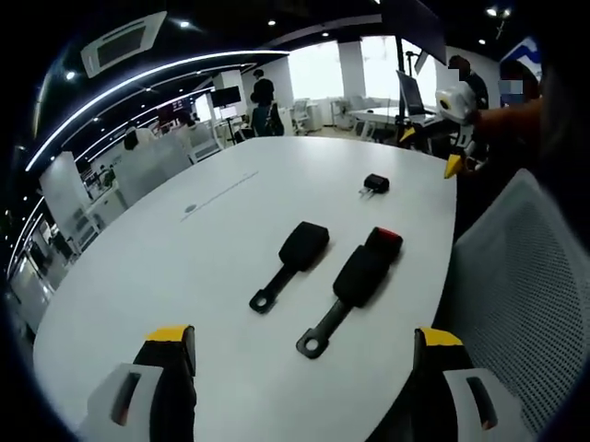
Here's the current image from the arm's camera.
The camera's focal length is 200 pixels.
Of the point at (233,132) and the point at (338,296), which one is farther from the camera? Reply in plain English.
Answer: That's the point at (233,132).
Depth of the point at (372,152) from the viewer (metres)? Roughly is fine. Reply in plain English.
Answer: Around 0.63m.
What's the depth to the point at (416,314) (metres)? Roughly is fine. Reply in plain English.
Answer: About 0.20m from the camera.
